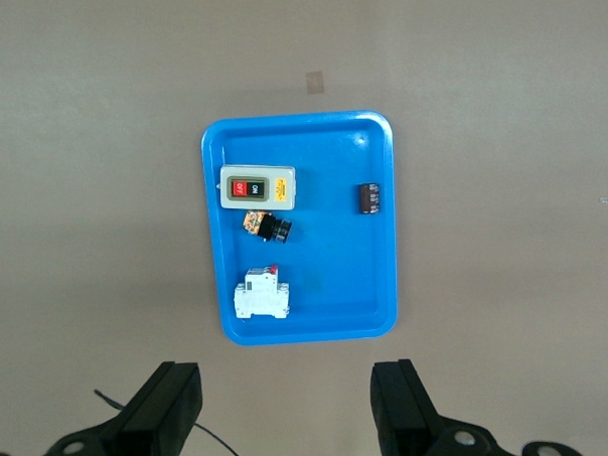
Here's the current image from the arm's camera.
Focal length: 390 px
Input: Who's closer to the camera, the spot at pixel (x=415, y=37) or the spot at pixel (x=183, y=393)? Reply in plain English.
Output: Depth-wise, of the spot at pixel (x=415, y=37) and the spot at pixel (x=183, y=393), the nearer is the spot at pixel (x=183, y=393).
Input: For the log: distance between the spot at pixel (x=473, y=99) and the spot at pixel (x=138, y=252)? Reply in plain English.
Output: Measured in 3D, the distance from the spot at pixel (x=473, y=99) to the spot at pixel (x=138, y=252) is 0.545 m.
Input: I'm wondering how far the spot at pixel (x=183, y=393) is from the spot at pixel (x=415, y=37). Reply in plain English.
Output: The 3D distance between the spot at pixel (x=415, y=37) and the spot at pixel (x=183, y=393) comes to 0.549 m.
